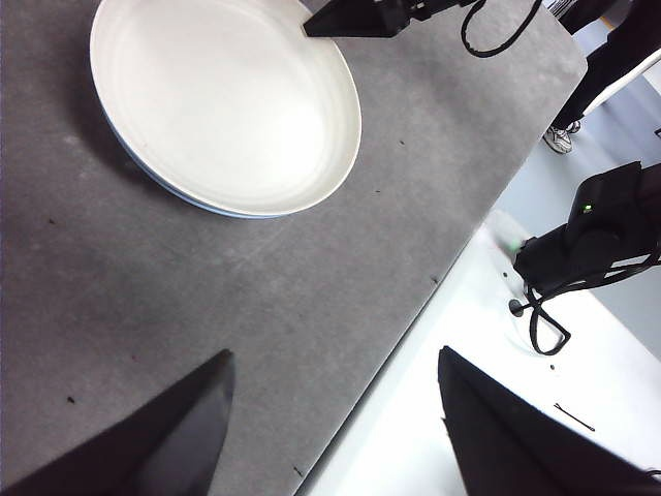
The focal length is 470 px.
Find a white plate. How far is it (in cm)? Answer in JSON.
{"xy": [234, 107], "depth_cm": 42.4}
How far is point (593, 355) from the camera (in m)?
0.530
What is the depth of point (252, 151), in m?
0.417
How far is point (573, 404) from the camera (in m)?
0.487
